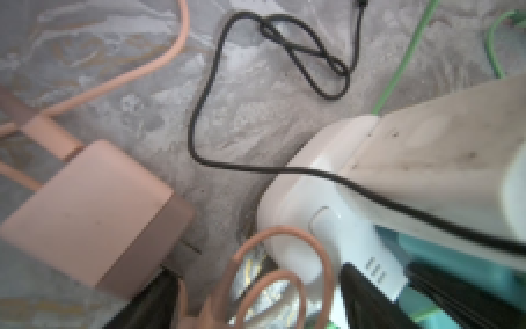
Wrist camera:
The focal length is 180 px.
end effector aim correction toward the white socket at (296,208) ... right: 1.8 cm / up: 3.5 cm
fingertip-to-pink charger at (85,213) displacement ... left: 6.0 cm / up: 4.5 cm / back: 0.9 cm
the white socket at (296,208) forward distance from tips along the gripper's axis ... 0.5 cm
